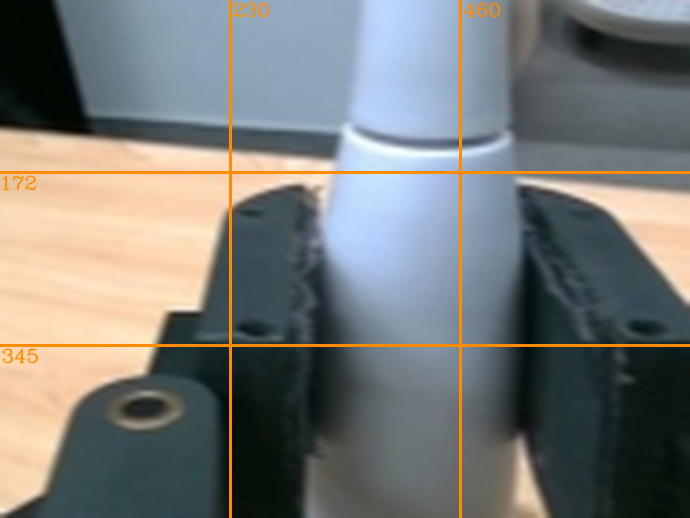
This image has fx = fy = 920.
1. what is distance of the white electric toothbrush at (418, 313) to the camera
8.9 cm
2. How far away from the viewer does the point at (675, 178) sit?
137.1 cm
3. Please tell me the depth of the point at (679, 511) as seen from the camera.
7.6 cm
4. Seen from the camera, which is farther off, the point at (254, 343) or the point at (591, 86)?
The point at (591, 86)
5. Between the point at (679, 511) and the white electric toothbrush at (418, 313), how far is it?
2.8 cm
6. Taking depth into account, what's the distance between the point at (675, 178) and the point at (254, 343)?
139.6 cm
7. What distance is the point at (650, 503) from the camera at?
7.7 cm
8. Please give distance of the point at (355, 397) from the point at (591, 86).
164.7 cm
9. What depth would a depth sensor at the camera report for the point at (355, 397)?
9.3 cm
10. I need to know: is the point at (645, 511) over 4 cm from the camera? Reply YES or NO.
YES
